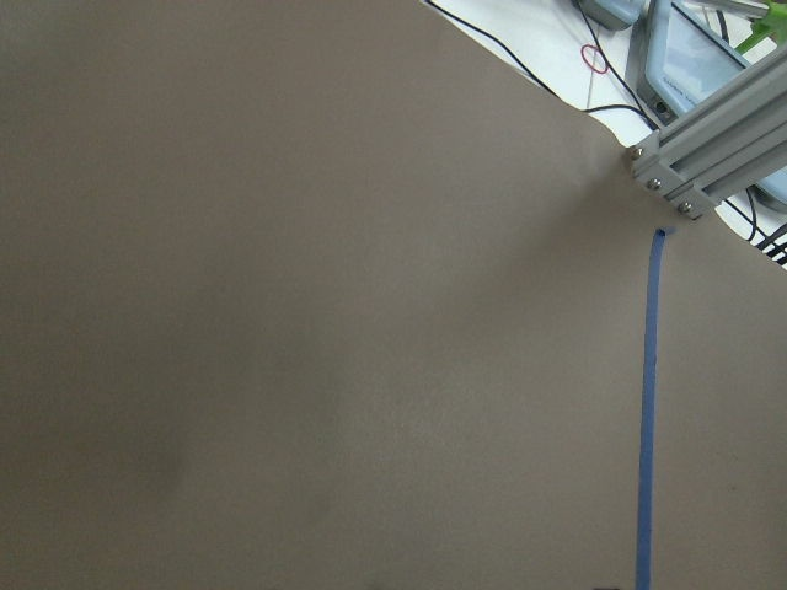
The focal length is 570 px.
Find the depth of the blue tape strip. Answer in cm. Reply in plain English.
The picture puts the blue tape strip at a depth of 35.5 cm.

